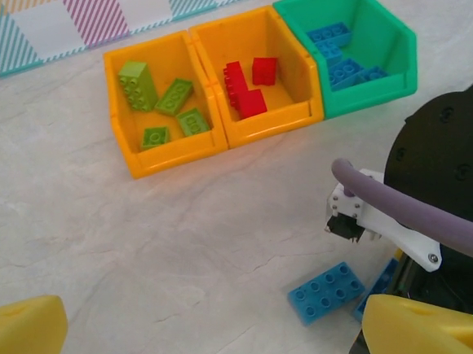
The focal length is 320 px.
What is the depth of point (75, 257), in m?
0.367
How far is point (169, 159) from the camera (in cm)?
37.8
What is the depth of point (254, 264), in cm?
33.4
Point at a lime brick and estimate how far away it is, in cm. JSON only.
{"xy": [179, 92], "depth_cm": 46.4}
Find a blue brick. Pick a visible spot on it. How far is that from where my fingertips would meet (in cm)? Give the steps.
Where the fingertips would meet: pixel (214, 312), depth ≈ 9.3 cm
Blue brick: pixel (329, 291), depth ≈ 29.3 cm
Forward = object depth - fingertip depth = 29.3 - 9.3 = 20.0 cm
Right of the fingertips ≈ 10.7 cm
Down from the fingertips ≈ 5.7 cm
Total distance = √(forward² + right² + down²) = √(20.0² + 10.7² + 5.7²) = 23.4 cm
